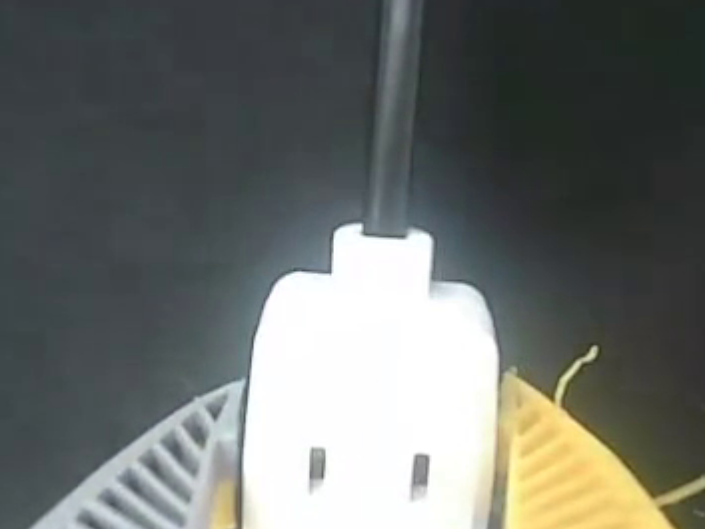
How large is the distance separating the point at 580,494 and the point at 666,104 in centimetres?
8.7

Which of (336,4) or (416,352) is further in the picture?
(336,4)

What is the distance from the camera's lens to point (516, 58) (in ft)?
0.522

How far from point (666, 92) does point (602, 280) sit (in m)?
0.038

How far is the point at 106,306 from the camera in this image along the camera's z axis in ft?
0.592

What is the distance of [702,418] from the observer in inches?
7.65

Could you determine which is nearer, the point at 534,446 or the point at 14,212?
the point at 534,446

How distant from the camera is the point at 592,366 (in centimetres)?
18.8

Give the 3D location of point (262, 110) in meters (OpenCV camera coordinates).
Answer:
(-0.016, -0.028, 0.164)

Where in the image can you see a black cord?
(402,14)

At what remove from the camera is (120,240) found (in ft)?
0.572

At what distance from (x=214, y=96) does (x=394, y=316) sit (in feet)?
0.215

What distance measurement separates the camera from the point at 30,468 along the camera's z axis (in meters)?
0.198

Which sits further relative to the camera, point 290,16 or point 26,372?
point 26,372

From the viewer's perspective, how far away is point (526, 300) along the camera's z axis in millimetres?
181

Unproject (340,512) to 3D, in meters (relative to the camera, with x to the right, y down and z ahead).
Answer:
(-0.002, 0.032, 0.118)

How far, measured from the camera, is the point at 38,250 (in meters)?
0.175

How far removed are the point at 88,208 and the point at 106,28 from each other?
34mm
